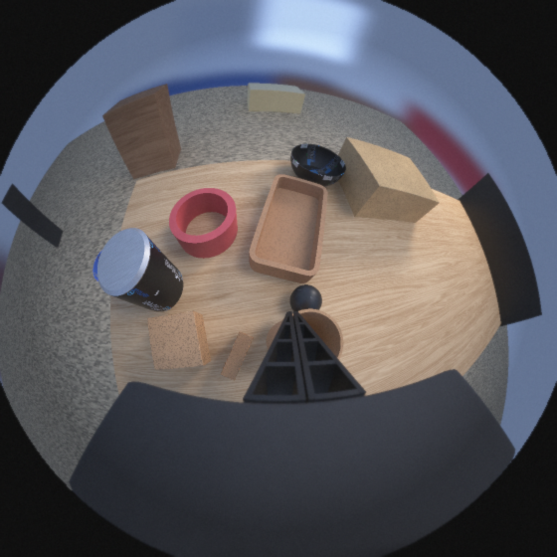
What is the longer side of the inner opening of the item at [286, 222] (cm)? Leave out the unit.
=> 16
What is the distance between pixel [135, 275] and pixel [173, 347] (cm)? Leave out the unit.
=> 9
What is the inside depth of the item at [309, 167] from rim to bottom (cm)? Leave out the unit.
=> 5
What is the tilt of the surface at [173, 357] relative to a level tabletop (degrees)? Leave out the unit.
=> 0
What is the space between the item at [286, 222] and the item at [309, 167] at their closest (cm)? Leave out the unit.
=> 1
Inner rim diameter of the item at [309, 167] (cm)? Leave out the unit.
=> 11
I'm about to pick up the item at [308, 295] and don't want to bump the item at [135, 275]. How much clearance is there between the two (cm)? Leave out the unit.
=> 15
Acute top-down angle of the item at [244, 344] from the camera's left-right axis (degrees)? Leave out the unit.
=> 67
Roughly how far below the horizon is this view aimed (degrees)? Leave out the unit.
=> 70
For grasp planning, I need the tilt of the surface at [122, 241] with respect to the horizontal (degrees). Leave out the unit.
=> 0
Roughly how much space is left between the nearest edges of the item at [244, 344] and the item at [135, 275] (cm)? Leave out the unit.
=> 10
